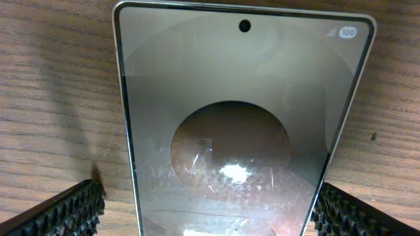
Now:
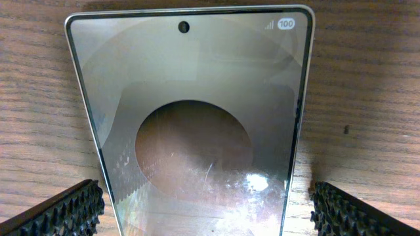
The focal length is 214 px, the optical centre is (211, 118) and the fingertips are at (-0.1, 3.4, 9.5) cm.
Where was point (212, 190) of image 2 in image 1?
[243, 191]
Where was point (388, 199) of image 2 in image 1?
[397, 202]
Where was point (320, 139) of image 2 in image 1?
[348, 144]
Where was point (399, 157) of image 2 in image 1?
[415, 164]
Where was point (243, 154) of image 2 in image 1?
[280, 157]
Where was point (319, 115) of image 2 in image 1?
[352, 121]
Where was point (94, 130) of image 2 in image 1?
[128, 125]
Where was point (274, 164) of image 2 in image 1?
[308, 167]
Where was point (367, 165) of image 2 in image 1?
[386, 170]
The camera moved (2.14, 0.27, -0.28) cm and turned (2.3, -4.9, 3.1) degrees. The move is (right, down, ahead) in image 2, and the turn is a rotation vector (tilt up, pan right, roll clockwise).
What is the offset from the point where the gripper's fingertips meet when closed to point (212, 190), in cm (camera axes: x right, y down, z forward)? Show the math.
In image 1: (243, 191)
Lens distortion: small
Corrected for the turn = (243, 191) rotated by (-2.3, 4.9, -3.1) degrees = (267, 200)
Parallax in x = 267 - 212 = 55 px
Pixels from centre = 267 - 211 = 56 px
Depth = (focal length × move right - pixels from centre × move ahead) / parallax = (214 × 2.14 - 56 × (-0.28)) / 55 = (457.96 - (-15.68)) / 55 = 473.64 / 55 = 8.6 cm
Right of the camera = (x - centre x) × depth / focal length = (212 - 211) × 8.6 / 214 = 0.0 cm
Down from the camera = (y - centre y) × depth / focal length = (190 - 118) × 8.6 / 214 = 2.9 cm
From the fingertips = (right, down, depth) - fingertips = (0.0, 2.9, 8.6) - (-0.1, 3.4, 9.5) = (0.1, -0.5, -0.9) cm
Would the fingertips close on that exact spot? yes
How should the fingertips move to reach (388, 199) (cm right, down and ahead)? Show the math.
In image 1: (397, 202)
Lens distortion: small
Corrected for the turn = (397, 202) rotated by (-2.3, 4.9, -3.1) degrees = (441, 208)
Parallax in x = 441 - 388 = 53 px
Pixels from centre = 441 - 211 = 230 px
Depth = (focal length × move right - pixels from centre × move ahead) / parallax = (214 × 2.14 - 230 × (-0.28)) / 53 = (457.96 - (-64.4)) / 53 = 522.36 / 53 = 9.9 cm
Right of the camera = (x - centre x) × depth / focal length = (388 - 211) × 9.9 / 214 = 8.2 cm
Down from the camera = (y - centre y) × depth / focal length = (199 - 118) × 9.9 / 214 = 3.7 cm
From the fingertips = (right, down, depth) - fingertips = (8.2, 3.7, 9.9) - (-0.1, 3.4, 9.5) = (8.3, 0.3, 0.4) cm
Would the fingertips close on that exact spot? no
